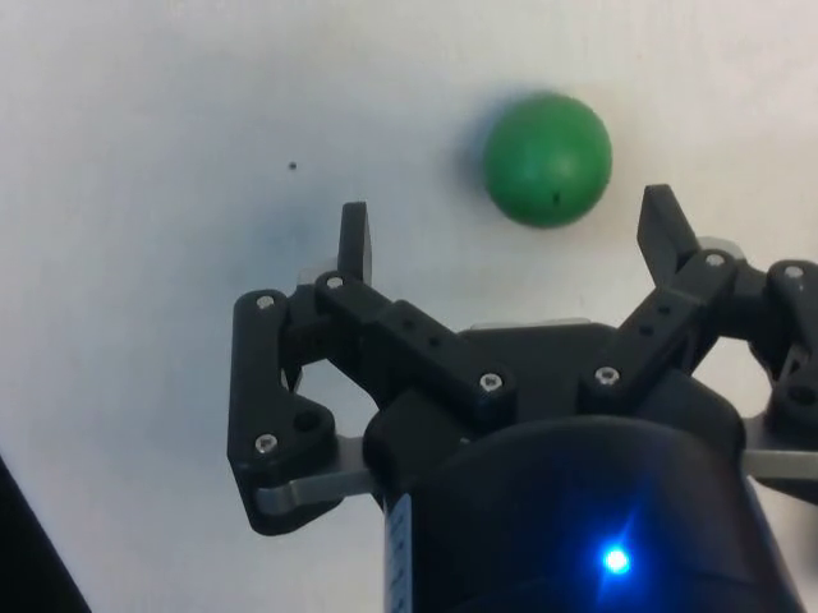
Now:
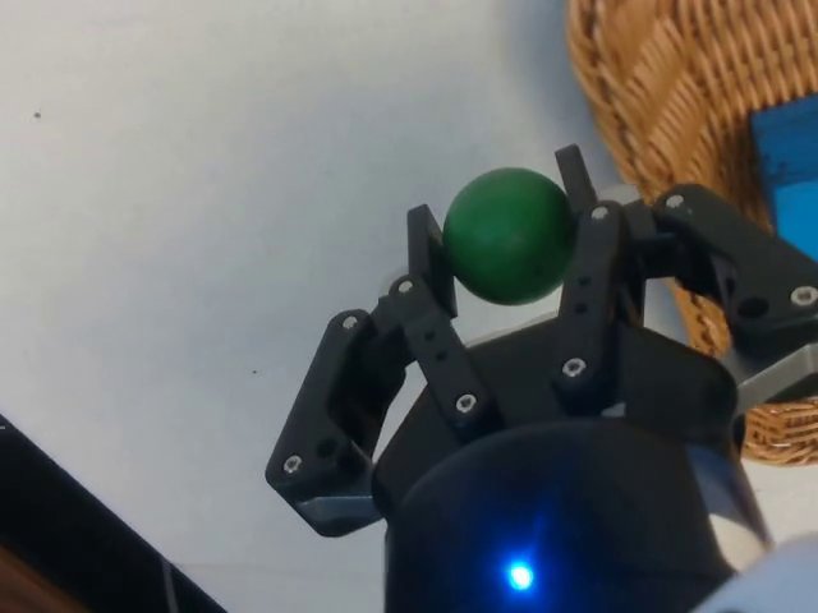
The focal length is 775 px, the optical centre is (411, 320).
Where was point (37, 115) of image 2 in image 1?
[293, 168]
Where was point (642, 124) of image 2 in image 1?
out of view
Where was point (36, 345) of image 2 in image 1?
[119, 413]
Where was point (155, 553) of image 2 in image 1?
out of view
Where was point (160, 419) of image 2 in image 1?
[220, 518]
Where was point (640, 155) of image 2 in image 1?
out of view
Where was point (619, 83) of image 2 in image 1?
out of view
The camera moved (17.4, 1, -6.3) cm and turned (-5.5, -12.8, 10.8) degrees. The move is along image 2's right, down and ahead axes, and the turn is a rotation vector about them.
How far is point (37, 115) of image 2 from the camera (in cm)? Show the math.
In image 1: (293, 168)
Lens distortion: small
Corrected for the turn = (293, 168) rotated by (5.5, 12.8, -10.8) degrees = (432, 101)
Disparity in x = 432 − 37 = 395 px
Pixels from centre = 432 − 411 = 21 px
Depth = (focal length × move right − pixels from centre × move ahead) ÷ disparity = (775 × 17.4 − 21 × (-6.3)) ÷ 395 = (13485 − (-132.3)) ÷ 395 = 13617.3 ÷ 395 = 34.5 cm
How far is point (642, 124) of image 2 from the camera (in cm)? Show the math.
In image 1: out of view, so can't triangulate
Depth by eye ≈ 27.6 cm
